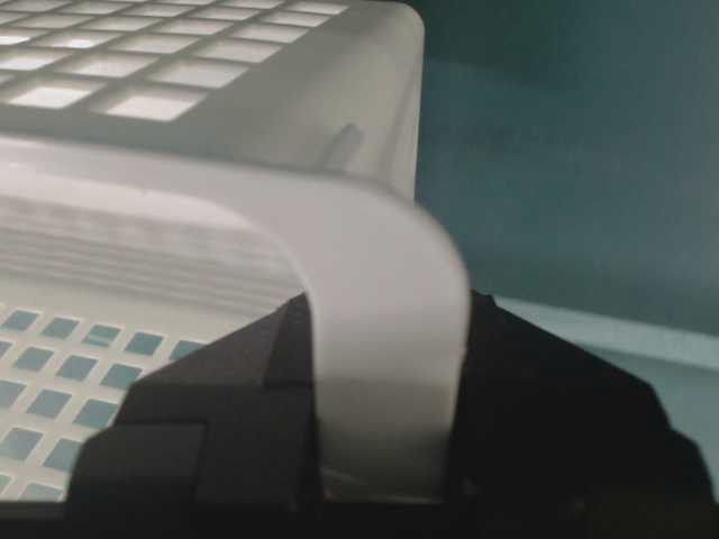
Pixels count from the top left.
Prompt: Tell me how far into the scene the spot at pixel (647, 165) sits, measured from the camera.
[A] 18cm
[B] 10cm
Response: [A] 18cm

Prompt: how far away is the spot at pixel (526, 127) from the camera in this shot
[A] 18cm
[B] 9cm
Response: [A] 18cm

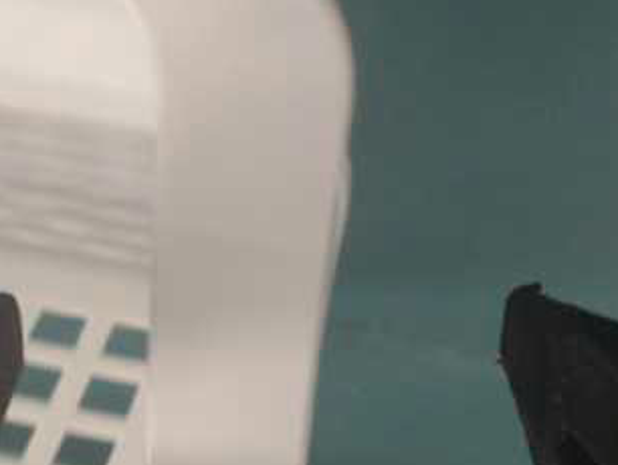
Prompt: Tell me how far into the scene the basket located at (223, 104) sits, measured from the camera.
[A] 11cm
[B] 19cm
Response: [A] 11cm

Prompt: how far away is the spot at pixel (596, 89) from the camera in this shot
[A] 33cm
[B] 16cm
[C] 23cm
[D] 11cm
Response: [C] 23cm

